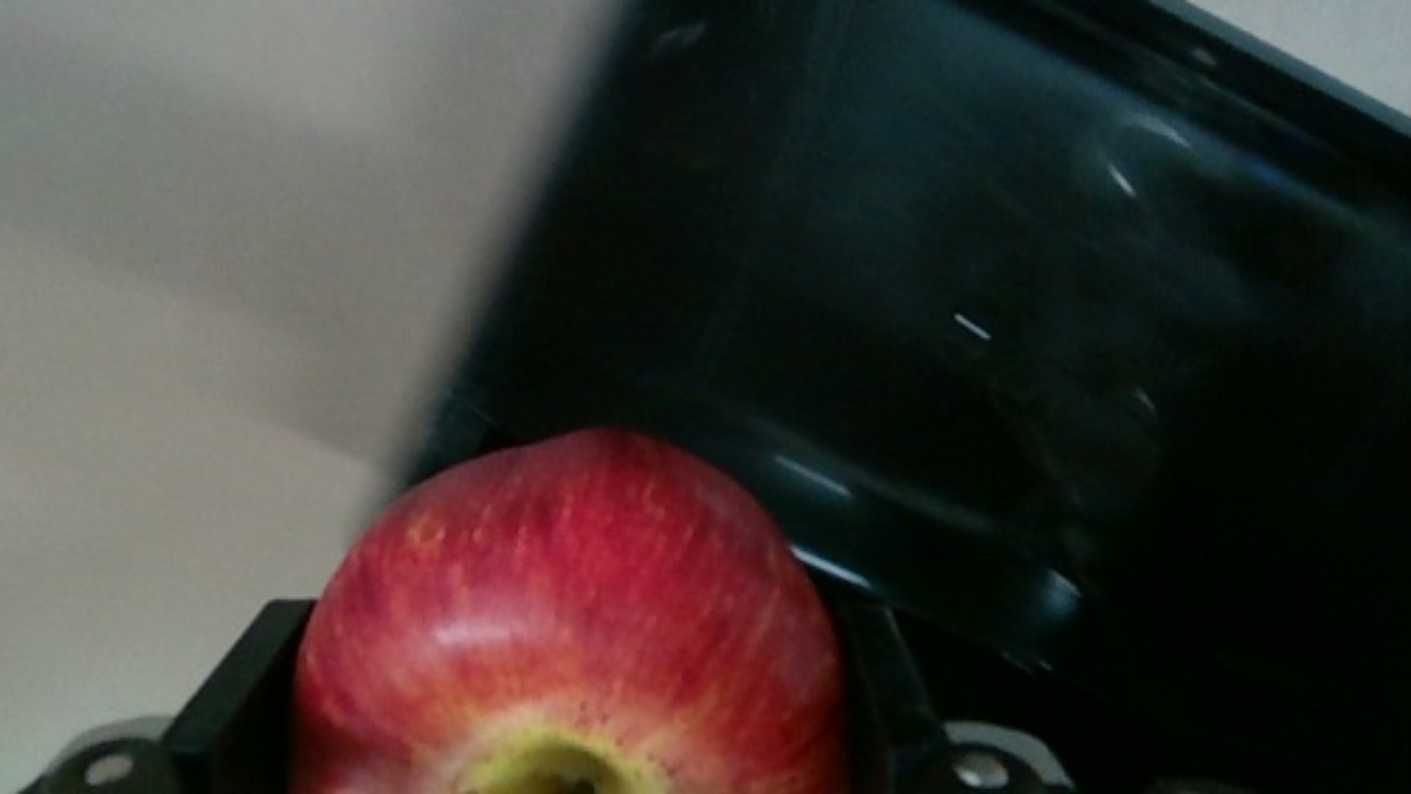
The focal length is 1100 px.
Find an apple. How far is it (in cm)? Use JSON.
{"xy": [573, 663], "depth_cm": 12.3}
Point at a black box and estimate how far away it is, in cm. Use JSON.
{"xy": [1004, 313], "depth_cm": 40.4}
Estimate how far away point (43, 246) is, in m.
0.422
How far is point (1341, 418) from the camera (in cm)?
39.9
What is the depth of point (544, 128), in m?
0.398
